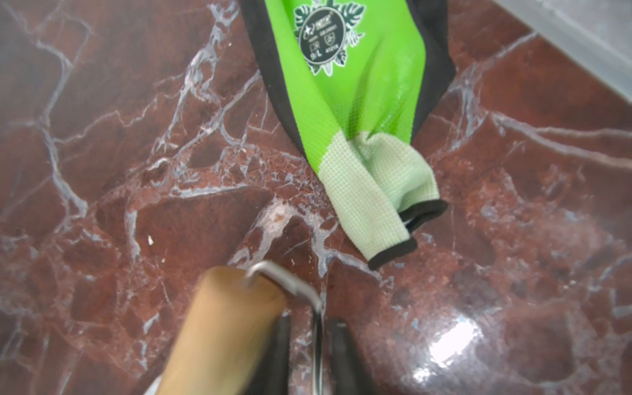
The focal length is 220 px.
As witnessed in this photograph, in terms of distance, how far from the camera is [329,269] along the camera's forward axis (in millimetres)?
128

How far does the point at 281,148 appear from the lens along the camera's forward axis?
0.139 m

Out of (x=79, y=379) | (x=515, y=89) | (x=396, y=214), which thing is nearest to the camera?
(x=396, y=214)

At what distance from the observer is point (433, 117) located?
126mm

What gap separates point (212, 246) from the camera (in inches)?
5.52

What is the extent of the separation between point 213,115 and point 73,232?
127mm

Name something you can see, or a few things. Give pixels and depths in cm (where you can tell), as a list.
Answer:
- wooden rolling pin (222, 328)
- green glove (359, 102): 11.8 cm

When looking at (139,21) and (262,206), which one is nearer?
(262,206)

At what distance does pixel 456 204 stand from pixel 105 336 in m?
0.231

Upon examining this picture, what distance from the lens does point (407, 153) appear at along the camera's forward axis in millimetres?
103

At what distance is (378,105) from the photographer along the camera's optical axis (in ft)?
0.370

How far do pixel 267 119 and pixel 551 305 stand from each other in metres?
0.179

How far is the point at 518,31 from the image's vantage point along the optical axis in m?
0.124

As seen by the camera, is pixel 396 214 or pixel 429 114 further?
pixel 429 114

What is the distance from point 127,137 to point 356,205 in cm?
16.4

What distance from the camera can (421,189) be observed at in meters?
0.106

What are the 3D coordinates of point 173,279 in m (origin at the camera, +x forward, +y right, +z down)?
(0.142, -0.087, 0.048)

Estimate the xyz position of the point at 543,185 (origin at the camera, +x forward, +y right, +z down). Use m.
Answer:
(0.115, 0.122, -0.006)
